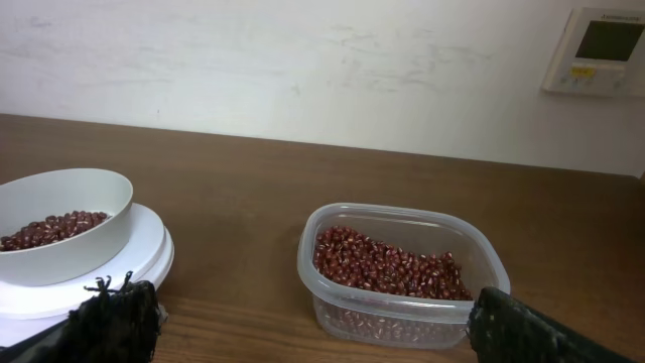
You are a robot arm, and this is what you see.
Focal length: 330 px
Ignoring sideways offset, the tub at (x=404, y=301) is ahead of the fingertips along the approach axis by 9.5 centimeters.
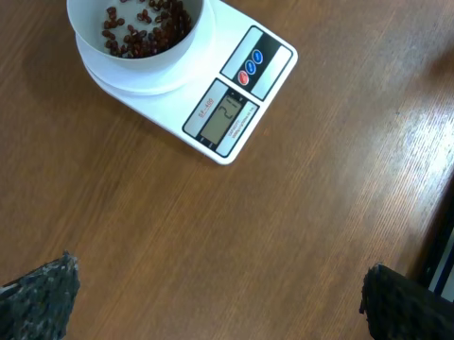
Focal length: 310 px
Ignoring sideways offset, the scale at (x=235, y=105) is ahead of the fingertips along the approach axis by 25.0 centimeters.
